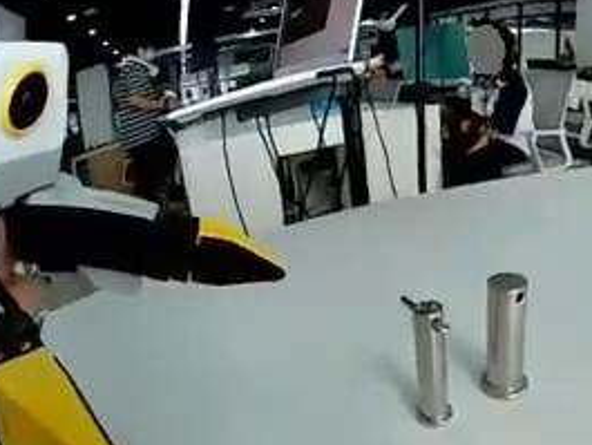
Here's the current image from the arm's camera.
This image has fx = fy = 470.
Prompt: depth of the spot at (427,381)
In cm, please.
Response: 20.1 cm

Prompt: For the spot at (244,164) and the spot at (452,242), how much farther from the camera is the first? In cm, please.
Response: 166.6 cm

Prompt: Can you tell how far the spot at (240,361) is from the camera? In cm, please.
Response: 30.0 cm

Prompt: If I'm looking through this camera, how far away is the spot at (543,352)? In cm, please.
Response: 24.1 cm

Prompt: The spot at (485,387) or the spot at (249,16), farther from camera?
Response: the spot at (249,16)

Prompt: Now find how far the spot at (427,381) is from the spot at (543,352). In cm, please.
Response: 9.4 cm

